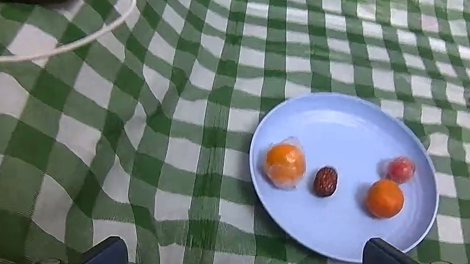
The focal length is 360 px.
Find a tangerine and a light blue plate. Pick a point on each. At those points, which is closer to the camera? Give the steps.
Tangerine: at (384, 202), depth ≈ 31.4 cm
Light blue plate: at (349, 134), depth ≈ 38.7 cm
Compare the depths: 31.4 < 38.7
Closer to the camera: tangerine
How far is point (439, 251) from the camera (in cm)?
31.4
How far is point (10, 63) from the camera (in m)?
0.20
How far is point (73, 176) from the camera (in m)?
0.21
